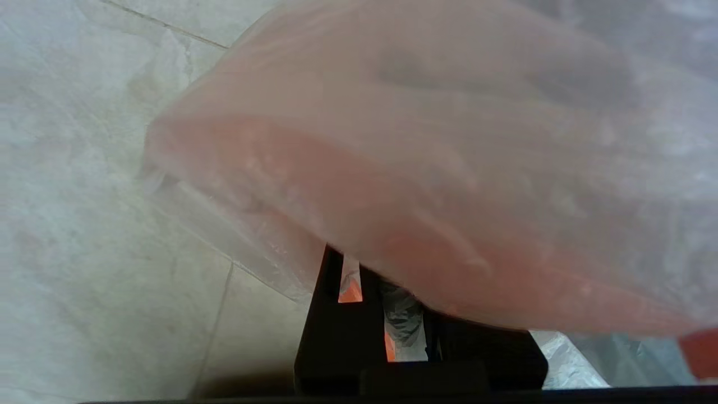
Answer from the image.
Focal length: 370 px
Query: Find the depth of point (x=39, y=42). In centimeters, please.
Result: 29.9 cm
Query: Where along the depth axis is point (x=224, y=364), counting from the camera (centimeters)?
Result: 52.8 cm
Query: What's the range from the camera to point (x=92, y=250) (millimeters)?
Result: 416 mm
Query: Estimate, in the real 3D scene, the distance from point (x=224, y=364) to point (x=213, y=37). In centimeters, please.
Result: 44.1 cm
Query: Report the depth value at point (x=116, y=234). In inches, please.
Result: 16.0 in
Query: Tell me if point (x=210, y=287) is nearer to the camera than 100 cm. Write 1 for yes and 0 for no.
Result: 1
